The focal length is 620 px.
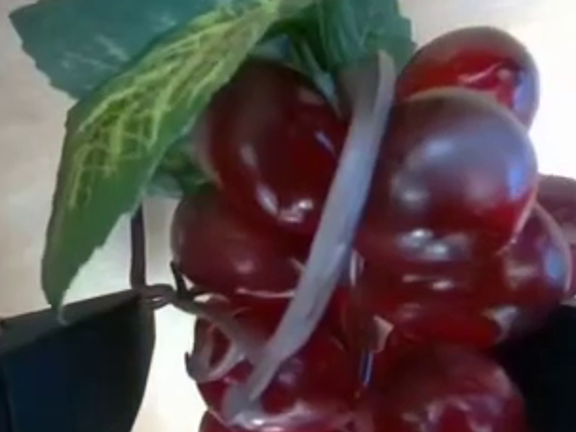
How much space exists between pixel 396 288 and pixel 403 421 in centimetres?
1.6

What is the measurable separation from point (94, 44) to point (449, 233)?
0.053 meters

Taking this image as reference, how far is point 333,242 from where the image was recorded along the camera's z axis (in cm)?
7.7

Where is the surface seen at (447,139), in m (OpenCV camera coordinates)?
(0.018, -0.009, 0.071)

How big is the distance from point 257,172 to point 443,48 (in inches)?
1.15

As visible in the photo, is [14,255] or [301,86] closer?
[301,86]

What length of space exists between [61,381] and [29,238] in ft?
0.153

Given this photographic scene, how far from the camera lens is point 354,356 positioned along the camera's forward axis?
0.086m

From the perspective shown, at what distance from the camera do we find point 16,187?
10.4cm

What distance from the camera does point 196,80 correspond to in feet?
0.229

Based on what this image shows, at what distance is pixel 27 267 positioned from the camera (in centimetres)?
11.3

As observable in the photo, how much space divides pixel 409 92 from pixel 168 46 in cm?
3.1

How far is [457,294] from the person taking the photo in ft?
0.257

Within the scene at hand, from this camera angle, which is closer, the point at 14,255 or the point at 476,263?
the point at 476,263

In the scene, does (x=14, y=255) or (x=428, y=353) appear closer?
(x=428, y=353)

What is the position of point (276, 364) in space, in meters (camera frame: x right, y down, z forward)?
(-0.002, 0.020, 0.083)

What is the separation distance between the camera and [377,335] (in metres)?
0.084

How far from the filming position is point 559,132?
10.7 cm

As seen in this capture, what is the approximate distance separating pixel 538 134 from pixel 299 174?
5.2 centimetres

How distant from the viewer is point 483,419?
2.93 inches

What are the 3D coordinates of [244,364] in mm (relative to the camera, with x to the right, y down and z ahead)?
(-6, 21, 88)
